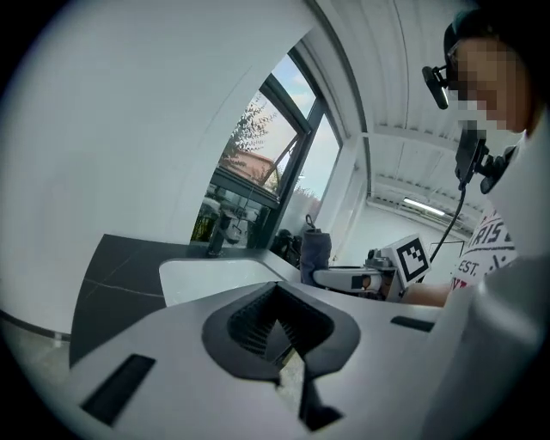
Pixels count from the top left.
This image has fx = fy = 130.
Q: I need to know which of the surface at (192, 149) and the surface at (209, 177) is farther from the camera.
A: surface at (209, 177)
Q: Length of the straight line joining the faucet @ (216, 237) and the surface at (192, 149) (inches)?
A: 13.5
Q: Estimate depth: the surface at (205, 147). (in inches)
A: 16.5
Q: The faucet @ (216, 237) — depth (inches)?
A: 19.1
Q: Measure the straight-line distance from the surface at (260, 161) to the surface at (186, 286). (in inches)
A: 39.3
